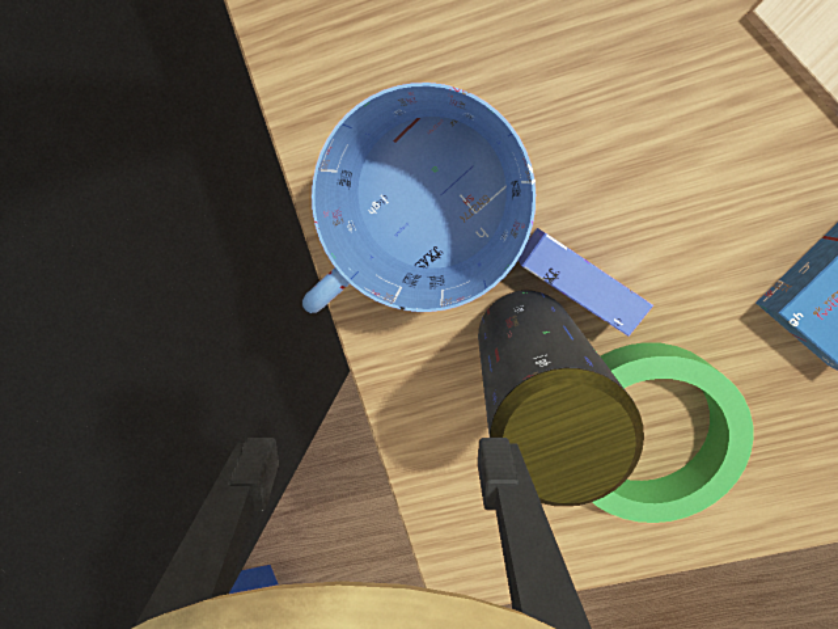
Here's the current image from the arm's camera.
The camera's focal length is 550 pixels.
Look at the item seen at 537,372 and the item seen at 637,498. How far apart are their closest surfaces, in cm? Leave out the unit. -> 1.4
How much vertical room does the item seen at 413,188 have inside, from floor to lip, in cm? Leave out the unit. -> 7.8
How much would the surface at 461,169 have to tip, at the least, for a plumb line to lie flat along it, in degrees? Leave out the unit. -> 90
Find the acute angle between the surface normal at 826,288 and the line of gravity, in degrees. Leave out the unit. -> 0
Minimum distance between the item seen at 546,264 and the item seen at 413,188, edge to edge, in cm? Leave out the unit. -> 1.4
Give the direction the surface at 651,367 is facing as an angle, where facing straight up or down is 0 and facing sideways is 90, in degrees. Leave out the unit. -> 0
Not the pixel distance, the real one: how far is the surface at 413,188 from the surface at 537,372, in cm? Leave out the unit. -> 14.9
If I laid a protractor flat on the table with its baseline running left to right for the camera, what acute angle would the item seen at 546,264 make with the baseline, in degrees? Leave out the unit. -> 33
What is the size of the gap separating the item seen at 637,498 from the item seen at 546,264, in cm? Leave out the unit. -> 1.6
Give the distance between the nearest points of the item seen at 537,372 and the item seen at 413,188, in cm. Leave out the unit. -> 2.3
